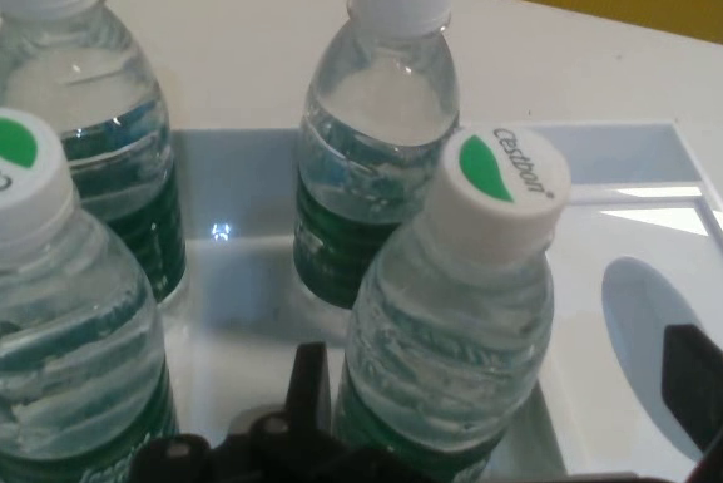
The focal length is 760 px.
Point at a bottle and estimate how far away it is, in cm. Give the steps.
Position in the image: (449, 331)
Endpoints: (373, 263), (549, 331)
Size in the image = sqrt((549 - 373)^2 + (331 - 263)^2) = 189 px
Actual size: about 5.3 cm
Depth = focal length * actual size / size in the image = 760 * 5.3 / 189 = 21.3 cm
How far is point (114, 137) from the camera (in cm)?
25.0
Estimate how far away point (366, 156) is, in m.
0.263
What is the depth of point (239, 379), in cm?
34.4
